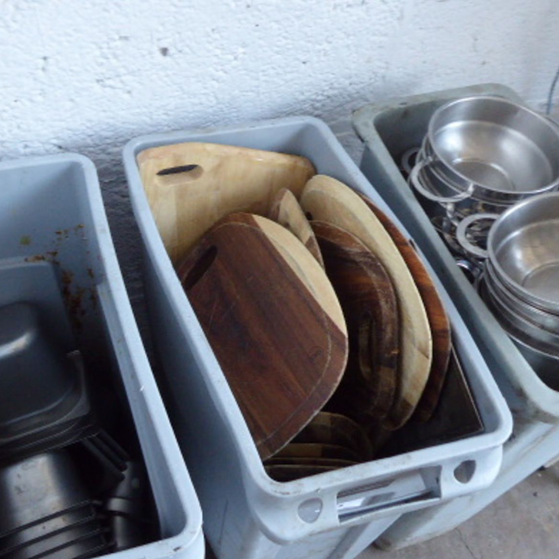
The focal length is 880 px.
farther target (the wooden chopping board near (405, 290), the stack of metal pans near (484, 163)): The stack of metal pans
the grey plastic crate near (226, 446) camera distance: 1074 mm
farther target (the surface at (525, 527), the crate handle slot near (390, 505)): The surface at (525, 527)
